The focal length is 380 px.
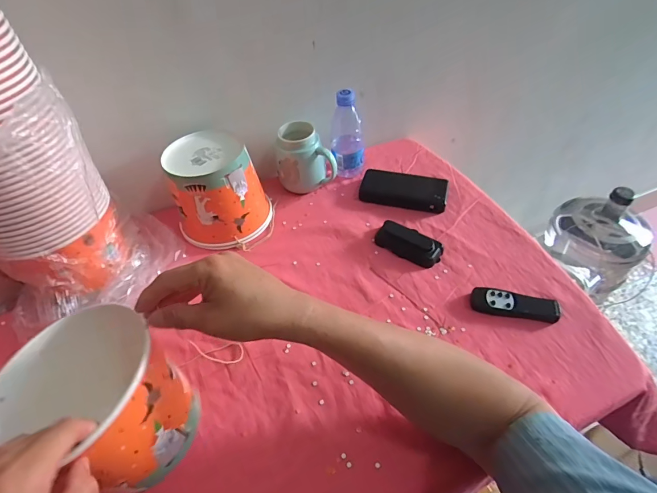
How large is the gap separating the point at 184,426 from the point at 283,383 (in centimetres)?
13.1

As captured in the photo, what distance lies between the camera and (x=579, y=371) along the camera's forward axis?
48.0 cm

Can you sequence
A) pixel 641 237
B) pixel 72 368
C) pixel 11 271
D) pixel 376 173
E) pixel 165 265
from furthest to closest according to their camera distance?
pixel 641 237 → pixel 376 173 → pixel 165 265 → pixel 11 271 → pixel 72 368

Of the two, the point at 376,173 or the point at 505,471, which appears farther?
the point at 376,173

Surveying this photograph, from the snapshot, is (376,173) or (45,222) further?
(376,173)

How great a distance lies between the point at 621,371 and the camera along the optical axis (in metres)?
0.479

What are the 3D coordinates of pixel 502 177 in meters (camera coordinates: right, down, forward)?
(0.624, -0.247, 1.349)

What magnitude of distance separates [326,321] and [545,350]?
0.334 meters

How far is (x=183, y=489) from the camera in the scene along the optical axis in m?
0.413

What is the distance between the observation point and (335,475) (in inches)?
16.51

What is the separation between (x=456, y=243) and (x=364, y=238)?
15.3cm

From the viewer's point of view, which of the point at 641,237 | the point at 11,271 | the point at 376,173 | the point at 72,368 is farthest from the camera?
the point at 641,237

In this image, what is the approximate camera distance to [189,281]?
34.1 centimetres

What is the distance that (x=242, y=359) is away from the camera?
1.678ft

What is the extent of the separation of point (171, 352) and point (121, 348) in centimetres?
7.4

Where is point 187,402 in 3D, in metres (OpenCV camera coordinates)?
(-0.154, 0.170, 0.410)

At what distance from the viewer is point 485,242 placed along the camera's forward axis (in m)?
0.626

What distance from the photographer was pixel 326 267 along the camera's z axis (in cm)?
60.8

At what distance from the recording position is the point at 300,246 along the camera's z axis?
64.1 cm

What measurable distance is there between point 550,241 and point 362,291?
923 millimetres

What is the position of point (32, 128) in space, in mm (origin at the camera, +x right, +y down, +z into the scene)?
(-315, -125, 401)

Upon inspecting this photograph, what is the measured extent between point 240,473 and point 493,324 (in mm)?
374
